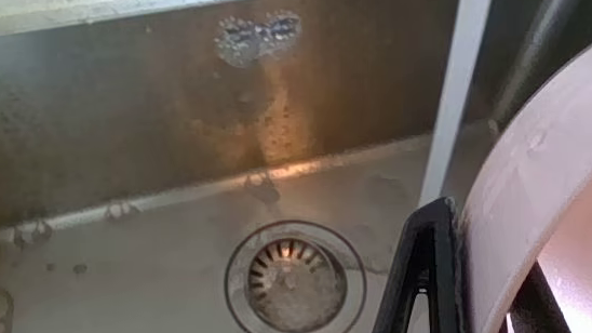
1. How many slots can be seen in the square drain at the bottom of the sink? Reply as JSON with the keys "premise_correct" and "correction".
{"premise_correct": false, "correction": "The drain is round, not square."}
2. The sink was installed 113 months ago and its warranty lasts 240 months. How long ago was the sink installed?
The sink was installed 113 months ago.
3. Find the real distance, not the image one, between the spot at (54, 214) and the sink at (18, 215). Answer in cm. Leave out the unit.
2.7
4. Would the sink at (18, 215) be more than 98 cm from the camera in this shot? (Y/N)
N.
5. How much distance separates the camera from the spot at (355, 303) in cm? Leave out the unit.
58.1
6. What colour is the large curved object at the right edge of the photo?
Pale pink
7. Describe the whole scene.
The photo looks down into a metal sink with a slotted drain in its base and a warm patch of reflected light on the back wall. Black gripper parts and a large curved object fill the lower right, and a pale streak runs down from the top behind them.
